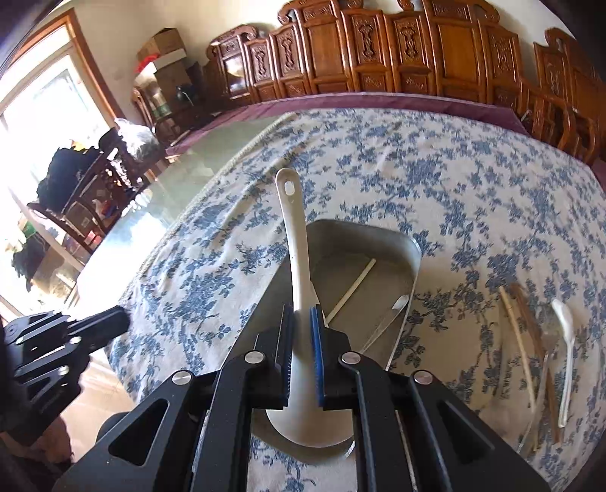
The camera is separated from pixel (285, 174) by 14.0 centimeters.
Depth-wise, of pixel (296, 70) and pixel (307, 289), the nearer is pixel (307, 289).
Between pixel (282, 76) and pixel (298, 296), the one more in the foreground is pixel (298, 296).
